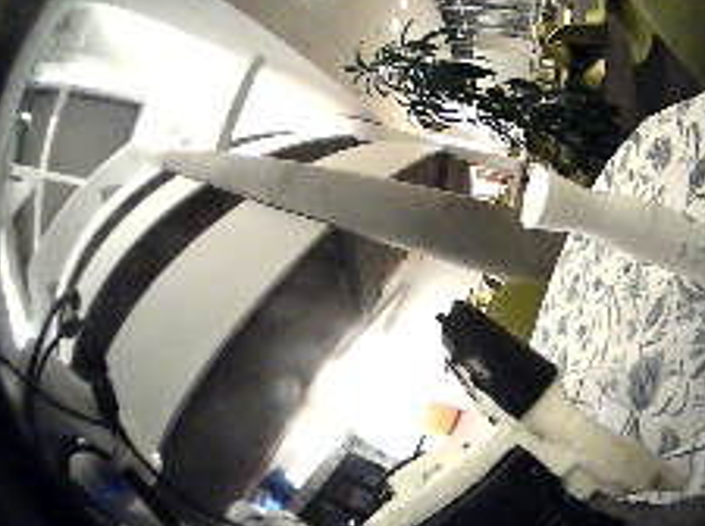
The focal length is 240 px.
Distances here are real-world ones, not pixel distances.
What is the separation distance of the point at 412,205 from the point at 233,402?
234.5 centimetres

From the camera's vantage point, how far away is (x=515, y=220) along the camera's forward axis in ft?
4.828

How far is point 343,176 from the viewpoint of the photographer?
84.88 inches

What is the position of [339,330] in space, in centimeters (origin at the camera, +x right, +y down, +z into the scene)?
(-18.2, 88.9, 317.8)

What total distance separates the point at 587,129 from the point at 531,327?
4.481 feet

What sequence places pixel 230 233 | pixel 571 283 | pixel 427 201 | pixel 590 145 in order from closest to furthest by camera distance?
pixel 571 283, pixel 590 145, pixel 427 201, pixel 230 233

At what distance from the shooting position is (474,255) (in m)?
1.652

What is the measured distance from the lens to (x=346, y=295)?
118.04 inches

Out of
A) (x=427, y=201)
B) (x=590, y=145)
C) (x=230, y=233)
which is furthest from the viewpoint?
(x=230, y=233)

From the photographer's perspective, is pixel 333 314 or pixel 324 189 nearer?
pixel 324 189

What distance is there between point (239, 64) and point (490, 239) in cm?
460.8

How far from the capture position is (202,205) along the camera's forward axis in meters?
3.297

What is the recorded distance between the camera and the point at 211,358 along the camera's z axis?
164.3 centimetres

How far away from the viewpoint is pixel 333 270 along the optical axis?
2.590 metres

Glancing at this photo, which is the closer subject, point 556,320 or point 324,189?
point 556,320

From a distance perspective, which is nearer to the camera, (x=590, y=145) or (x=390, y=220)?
(x=590, y=145)

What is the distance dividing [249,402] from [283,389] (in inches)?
19.89

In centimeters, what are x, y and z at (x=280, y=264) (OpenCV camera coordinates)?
(-62.9, 2.2, 210.0)

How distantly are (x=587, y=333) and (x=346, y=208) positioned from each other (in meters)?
1.994

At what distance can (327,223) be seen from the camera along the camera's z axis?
2.363 metres

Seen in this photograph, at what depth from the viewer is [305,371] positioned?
2837mm

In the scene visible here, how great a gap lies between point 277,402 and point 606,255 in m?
3.070

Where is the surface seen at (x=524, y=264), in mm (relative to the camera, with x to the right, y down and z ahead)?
(1245, 46, 1461)
